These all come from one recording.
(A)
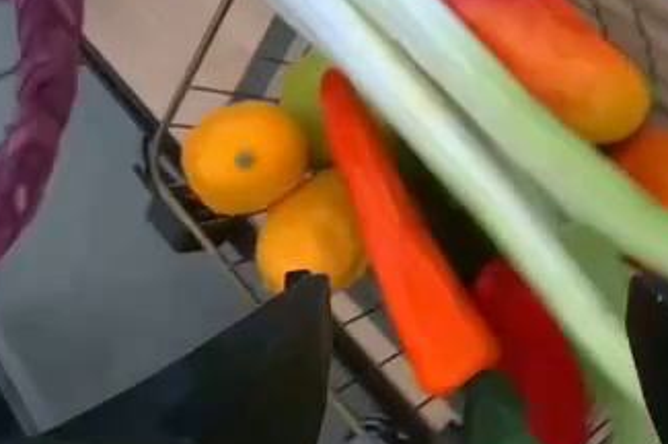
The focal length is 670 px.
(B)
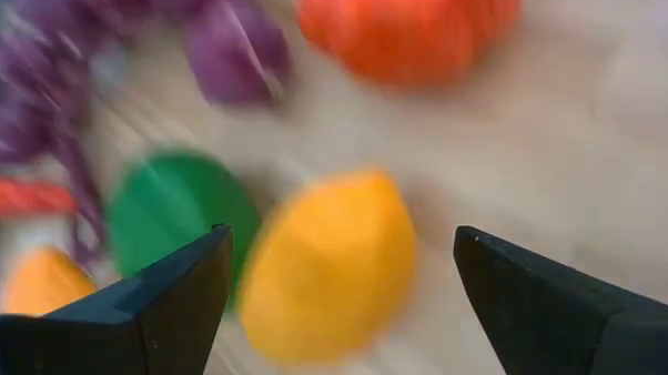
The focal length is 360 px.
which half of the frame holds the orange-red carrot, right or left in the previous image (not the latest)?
right
